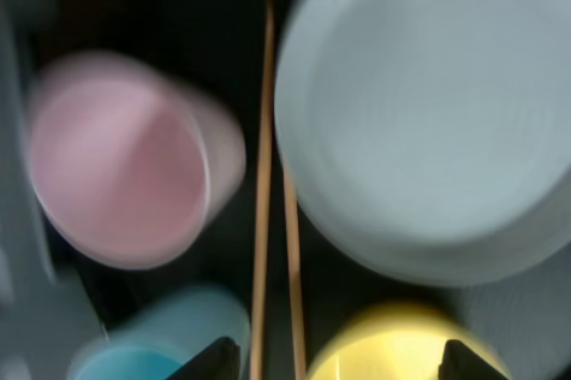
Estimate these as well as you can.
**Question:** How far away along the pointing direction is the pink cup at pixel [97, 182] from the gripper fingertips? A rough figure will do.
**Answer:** Around 9 cm forward.

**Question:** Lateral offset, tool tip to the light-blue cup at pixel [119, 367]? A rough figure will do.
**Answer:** Best guess: 11 cm to the left.

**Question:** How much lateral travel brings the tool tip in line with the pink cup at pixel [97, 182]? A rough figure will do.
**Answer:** About 11 cm to the left, I think.

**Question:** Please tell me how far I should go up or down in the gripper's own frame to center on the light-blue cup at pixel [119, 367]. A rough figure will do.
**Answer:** The gripper should go 8 cm down.

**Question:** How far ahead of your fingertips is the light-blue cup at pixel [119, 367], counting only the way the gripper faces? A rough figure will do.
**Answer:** Roughly 8 cm.

